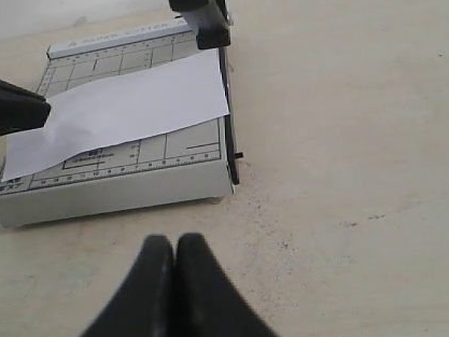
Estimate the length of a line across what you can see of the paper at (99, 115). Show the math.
Physical size ≈ 18.3 cm
Endpoints: (6, 144), (220, 79)
Size in pixels = sqrt((220 - 6)^2 + (144 - 79)^2) = 224 px
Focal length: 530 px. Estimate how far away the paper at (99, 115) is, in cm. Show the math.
Distance = focal length * physical size / size in pixels = 530 * 18.3 / 224 = 43.3 cm
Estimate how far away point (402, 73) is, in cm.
44.4
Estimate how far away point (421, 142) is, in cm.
37.6
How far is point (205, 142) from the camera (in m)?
0.375
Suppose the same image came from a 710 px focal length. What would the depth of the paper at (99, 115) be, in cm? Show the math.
Distance = focal length * physical size / size in pixels = 710 * 18.3 / 224 = 58.0 cm
